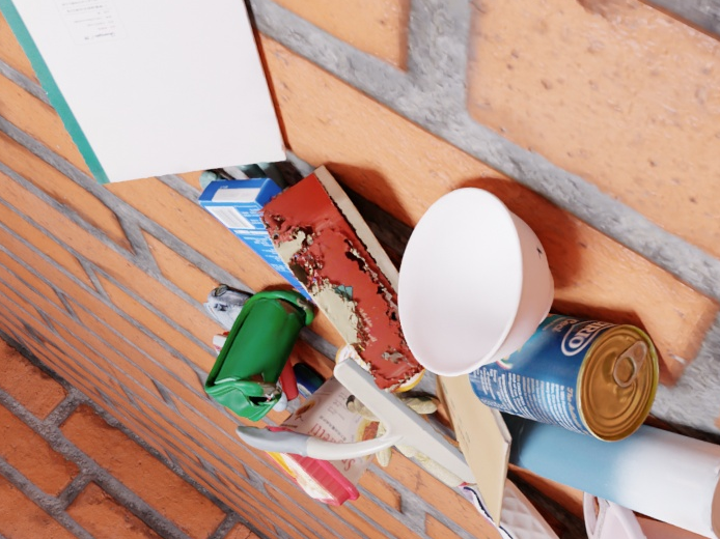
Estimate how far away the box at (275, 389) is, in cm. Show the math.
Endpoints: (222, 333), (289, 410)
True size: about 12.4 cm
Apparent size = sqrt((289 - 222)^2 + (410 - 333)^2) = 102 px
Focal length: about 950 px
Distance from the camera = focal length * true size / apparent size = 950 * 12.4 / 102 = 115.5 cm
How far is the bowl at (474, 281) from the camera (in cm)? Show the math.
Endpoints: (462, 187), (462, 376)
True size: about 12.1 cm
Apparent size = 376 - 187 = 189 px
Distance from the camera = focal length * true size / apparent size = 950 * 12.1 / 189 = 60.8 cm
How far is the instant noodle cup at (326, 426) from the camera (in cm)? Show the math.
Endpoints: (284, 421), (359, 496)
True size: about 12.1 cm
Apparent size = sqrt((359 - 284)^2 + (496 - 421)^2) = 106 px
Distance from the camera = focal length * true size / apparent size = 950 * 12.1 / 106 = 108.4 cm
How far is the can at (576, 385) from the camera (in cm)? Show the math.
Endpoints: (469, 374), (644, 422)
True size: about 12.3 cm
Apparent size = sqrt((644 - 469)^2 + (422 - 374)^2) = 181 px
Distance from the camera = focal length * true size / apparent size = 950 * 12.3 / 181 = 64.6 cm
